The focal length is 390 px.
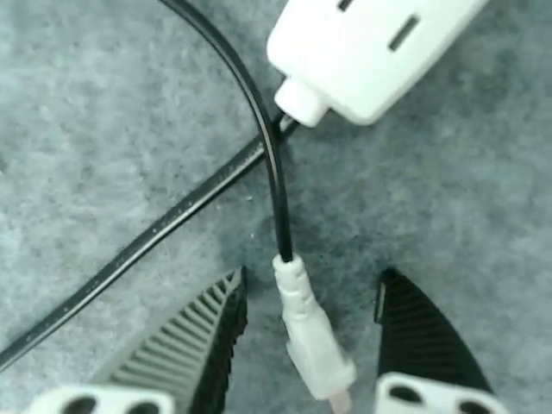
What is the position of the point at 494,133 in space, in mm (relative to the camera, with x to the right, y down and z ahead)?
(62, -21, 109)

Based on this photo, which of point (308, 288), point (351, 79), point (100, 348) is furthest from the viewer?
point (100, 348)

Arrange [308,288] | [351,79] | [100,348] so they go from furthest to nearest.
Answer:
[100,348] > [308,288] > [351,79]

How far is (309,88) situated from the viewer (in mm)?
83

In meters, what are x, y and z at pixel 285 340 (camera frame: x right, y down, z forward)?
(0.004, 0.047, 0.139)

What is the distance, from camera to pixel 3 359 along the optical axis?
0.133 m

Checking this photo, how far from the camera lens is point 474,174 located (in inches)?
4.50

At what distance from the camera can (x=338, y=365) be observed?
0.119 m

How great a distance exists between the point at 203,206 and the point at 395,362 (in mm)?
66

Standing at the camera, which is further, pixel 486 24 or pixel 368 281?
pixel 368 281

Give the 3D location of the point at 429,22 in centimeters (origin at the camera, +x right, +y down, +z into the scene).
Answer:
(3.0, -3.5, 7.4)

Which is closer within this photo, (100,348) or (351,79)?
(351,79)

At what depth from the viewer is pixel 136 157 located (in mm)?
111

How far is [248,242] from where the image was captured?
0.405ft

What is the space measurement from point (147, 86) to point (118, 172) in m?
0.026

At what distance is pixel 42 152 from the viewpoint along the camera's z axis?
0.110m

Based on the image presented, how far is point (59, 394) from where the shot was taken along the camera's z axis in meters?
0.073

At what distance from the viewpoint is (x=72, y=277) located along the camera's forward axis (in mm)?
126

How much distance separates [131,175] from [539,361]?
0.157m

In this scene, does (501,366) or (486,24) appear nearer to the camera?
(486,24)

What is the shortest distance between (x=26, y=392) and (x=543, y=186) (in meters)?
0.193

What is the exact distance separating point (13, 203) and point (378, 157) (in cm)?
10.8
